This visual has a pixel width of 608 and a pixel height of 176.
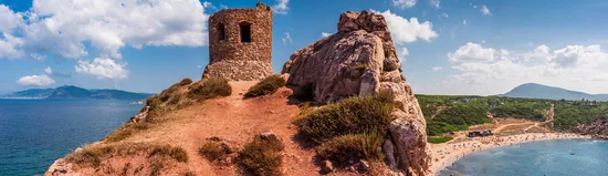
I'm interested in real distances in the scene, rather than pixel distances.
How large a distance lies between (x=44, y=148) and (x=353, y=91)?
47876 mm

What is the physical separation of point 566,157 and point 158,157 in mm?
67618

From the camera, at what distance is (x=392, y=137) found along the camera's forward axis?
7383 mm

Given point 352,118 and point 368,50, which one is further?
point 368,50

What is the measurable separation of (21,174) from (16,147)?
1575 cm

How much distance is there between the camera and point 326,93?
35.5 ft

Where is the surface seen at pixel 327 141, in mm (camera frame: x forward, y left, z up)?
(7926, -545, -1220)

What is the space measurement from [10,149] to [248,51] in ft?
133

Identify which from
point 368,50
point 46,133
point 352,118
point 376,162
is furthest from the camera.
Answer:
point 46,133

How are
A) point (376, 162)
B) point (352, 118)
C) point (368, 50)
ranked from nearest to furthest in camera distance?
point (376, 162) → point (352, 118) → point (368, 50)

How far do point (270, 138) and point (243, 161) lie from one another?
0.96 metres

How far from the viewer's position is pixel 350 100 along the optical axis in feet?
28.5

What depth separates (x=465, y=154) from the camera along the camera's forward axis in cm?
5420

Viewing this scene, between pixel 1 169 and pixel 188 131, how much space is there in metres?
33.9

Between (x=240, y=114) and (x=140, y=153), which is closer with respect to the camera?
(x=140, y=153)

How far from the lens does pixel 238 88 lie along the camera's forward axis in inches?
621

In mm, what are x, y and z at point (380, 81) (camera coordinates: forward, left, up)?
(9796, -2183, 190)

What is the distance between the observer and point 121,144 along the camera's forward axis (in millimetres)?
8023

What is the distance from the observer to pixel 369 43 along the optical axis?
10.5 meters

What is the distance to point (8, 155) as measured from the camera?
38143 mm

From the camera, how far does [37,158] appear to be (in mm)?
37438

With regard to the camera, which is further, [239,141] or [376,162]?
[239,141]

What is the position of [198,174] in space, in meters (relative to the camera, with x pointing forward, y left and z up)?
(7.35, 2.26, -1.84)
